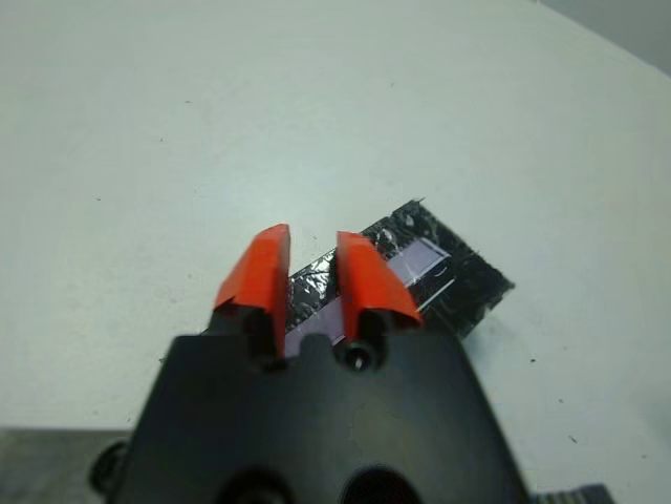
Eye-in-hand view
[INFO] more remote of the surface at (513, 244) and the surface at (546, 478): The surface at (513, 244)
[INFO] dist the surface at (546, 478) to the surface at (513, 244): 116 millimeters
